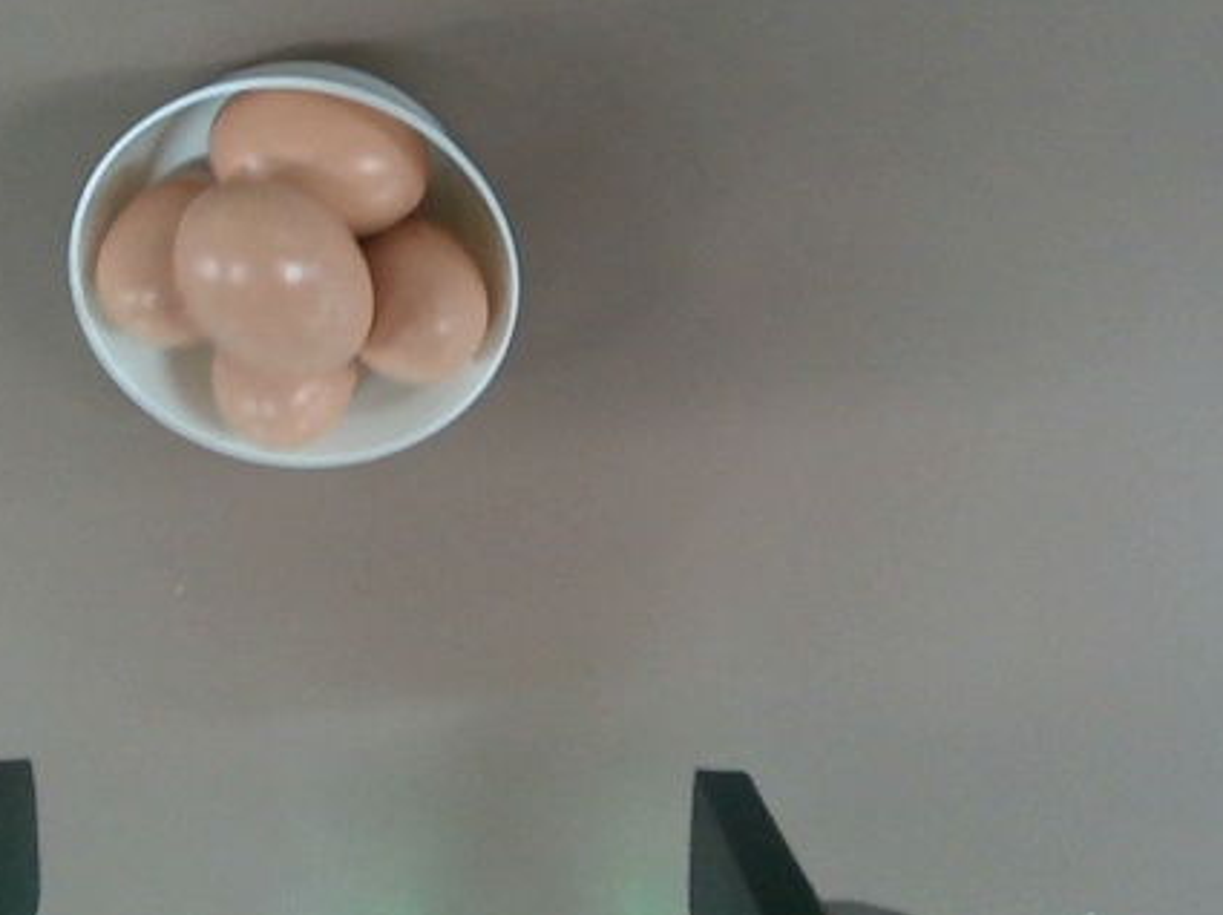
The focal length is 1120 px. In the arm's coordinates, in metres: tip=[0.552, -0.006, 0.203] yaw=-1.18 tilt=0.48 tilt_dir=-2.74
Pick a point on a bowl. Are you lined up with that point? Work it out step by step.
Bowl: pixel (384, 435)
Spot straight below the gripper: (396, 266)
Gap right in the picture ≈ -0.005 m
Gap up in the picture ≈ -0.056 m
Picture right, in the arm's axes = (cos(yaw), sin(yaw)) = (cos(-1.18), sin(-1.18)) = (0.381, -0.925)
Picture up, in the arm's axes = (-sin(yaw), cos(yaw)) = (0.925, 0.381)
Move = gap right * picture right + gap up * picture up = -0.005 * (0.381, -0.925) + (-0.056) * (0.925, 0.381) = (-0.054, -0.017) m
Target = tip + move = (0.552, -0.006) + (-0.054, -0.017) = (0.498, -0.023) m
Distance to move = sqrt((-0.054)^2 + (-0.017)^2) = 0.057 m
Lined up (within 0.02 m)? 0.057 >= 0.02, so no
